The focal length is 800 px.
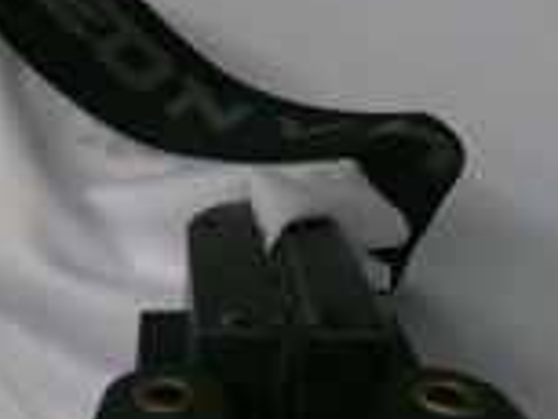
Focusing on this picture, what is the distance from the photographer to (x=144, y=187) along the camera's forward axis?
132mm

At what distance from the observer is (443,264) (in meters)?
0.189

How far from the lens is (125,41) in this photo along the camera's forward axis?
0.152 meters

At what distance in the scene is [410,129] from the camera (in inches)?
5.54

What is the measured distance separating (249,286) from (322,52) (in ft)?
0.518

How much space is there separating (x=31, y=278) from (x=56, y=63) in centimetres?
4.3

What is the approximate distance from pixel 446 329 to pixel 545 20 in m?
0.100

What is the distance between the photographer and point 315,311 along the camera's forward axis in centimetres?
7.9

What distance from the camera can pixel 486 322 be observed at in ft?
0.587

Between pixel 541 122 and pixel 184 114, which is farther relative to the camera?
pixel 541 122

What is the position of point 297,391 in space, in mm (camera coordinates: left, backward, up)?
(-2, -77, -17)

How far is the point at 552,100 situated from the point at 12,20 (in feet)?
0.449

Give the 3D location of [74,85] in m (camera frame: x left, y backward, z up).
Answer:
(0.038, -0.144, 0.023)

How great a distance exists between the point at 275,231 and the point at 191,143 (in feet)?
0.124

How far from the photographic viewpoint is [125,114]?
5.71 inches

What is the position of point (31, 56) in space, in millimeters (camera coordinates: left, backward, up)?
(46, -142, 28)

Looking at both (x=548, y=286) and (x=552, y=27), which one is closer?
(x=548, y=286)

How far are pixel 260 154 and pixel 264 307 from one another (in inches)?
2.27

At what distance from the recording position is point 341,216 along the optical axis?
0.129 metres

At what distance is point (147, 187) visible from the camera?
0.430 ft

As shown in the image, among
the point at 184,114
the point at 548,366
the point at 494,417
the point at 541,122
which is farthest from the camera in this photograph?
the point at 541,122

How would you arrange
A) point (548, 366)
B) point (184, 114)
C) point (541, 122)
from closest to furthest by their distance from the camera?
point (184, 114)
point (548, 366)
point (541, 122)

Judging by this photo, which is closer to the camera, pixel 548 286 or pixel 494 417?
pixel 494 417
